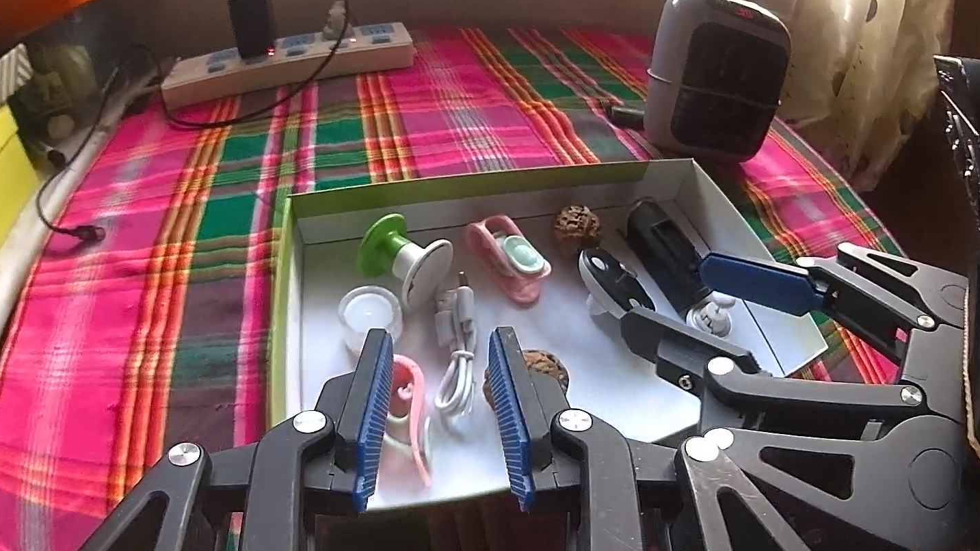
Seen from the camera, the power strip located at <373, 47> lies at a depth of 36.6 centimetres.
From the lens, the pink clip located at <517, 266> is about 18.6 centimetres away.
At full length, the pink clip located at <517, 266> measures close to 4.6 centimetres.
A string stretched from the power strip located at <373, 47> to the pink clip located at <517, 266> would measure 27.9 centimetres.
